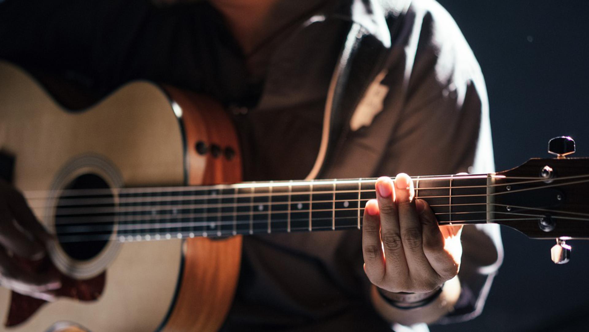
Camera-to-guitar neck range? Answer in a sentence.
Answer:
Along the camera's viewing axis, the guitar neck is 28.6 in out.
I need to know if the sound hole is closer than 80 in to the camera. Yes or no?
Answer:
Yes
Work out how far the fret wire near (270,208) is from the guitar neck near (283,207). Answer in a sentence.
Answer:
The Euclidean distance from the fret wire near (270,208) to the guitar neck near (283,207) measures 0.7 in.
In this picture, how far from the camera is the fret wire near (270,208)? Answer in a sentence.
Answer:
Along the camera's viewing axis, the fret wire near (270,208) is 29.0 in out.
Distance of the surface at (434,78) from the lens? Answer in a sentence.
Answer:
The z-distance from the camera to the surface at (434,78) is 29.4 in.
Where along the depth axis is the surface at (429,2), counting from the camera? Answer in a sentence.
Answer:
Measured from the camera, the surface at (429,2) is 29.8 in away.
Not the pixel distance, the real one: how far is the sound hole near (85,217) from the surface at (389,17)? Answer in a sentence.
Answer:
A straight line from the sound hole near (85,217) to the surface at (389,17) would be 16.2 in long.
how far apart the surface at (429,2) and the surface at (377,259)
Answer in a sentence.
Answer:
Measured in 3D, the distance from the surface at (429,2) to the surface at (377,259) is 10.7 in.
